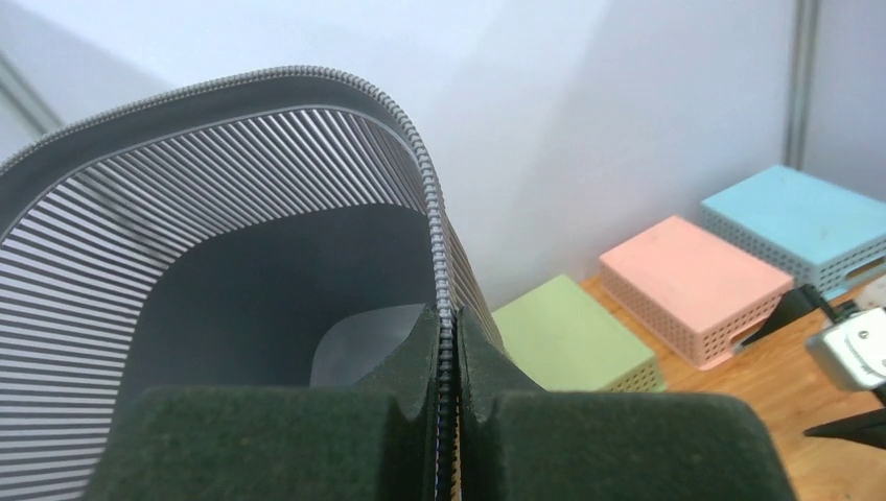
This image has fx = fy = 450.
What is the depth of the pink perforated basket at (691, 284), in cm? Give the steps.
Actual size ~ 21.7 cm
Edge pixels: (649, 329), (723, 240)
Size in pixels = sqrt((723 - 649)**2 + (329 - 240)**2) = 116 px
Distance = focal length * actual size / size in pixels = 450 * 21.7 / 116 = 84.2 cm
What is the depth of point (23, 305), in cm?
21.6
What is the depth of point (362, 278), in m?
0.293
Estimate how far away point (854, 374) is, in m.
0.288
